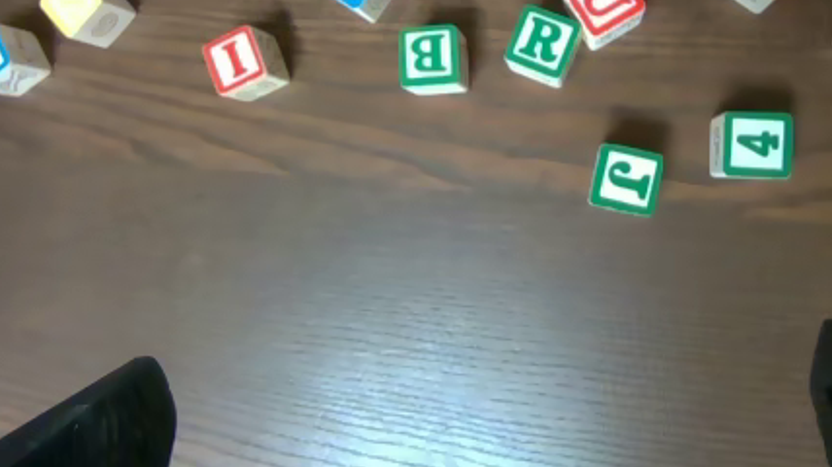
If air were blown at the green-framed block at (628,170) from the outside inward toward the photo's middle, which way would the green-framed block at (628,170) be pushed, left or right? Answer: left
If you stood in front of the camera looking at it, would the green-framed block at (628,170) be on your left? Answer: yes
